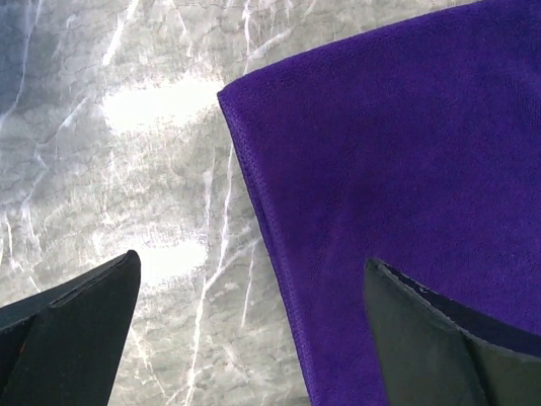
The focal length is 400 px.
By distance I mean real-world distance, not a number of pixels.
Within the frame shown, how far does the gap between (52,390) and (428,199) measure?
22.6cm

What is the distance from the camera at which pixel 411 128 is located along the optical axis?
24.2 cm

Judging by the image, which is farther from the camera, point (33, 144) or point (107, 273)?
point (33, 144)

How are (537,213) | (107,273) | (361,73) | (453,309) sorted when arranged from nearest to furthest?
(453,309)
(107,273)
(361,73)
(537,213)

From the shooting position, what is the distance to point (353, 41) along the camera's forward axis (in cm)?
23.1

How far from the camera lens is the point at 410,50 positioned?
9.19 inches

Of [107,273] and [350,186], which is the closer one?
[107,273]

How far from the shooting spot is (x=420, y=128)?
0.796ft

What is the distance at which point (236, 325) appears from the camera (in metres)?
0.267

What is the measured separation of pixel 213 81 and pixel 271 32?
0.043 m

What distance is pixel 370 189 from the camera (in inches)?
9.76

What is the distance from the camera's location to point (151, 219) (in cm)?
24.9

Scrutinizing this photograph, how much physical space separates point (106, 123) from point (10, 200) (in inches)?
3.08

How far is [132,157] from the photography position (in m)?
0.241

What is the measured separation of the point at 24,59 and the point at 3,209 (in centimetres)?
9.1

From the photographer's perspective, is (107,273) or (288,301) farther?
(288,301)

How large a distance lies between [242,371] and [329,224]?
12.2 cm

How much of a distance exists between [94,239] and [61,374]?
16.9 cm

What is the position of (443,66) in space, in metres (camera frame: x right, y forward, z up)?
(0.102, 0.236, 0.080)

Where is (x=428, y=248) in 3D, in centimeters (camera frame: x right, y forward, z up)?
(10.3, 25.8, -3.0)

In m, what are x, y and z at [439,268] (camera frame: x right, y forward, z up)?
(0.112, 0.262, -0.044)

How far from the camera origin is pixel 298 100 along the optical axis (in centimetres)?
23.5

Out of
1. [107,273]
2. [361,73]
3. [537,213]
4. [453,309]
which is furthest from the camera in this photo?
[537,213]
